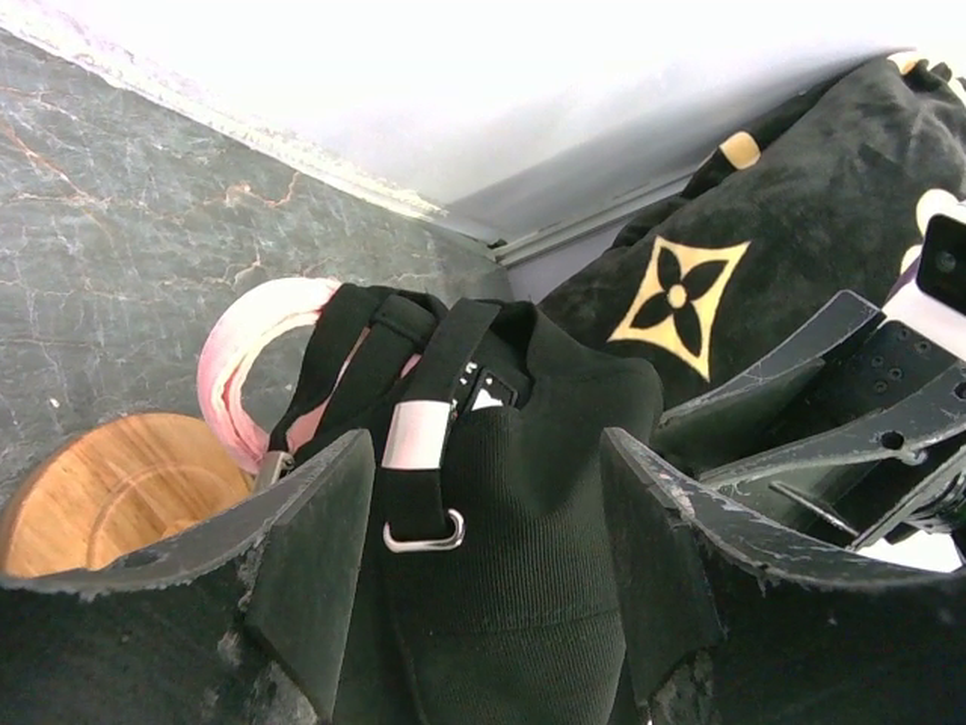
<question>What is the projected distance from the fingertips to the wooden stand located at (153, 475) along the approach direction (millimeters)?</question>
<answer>73 mm ahead.</answer>
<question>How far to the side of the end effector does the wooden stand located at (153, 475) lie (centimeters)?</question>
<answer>Probably 17.8 cm to the left.</answer>
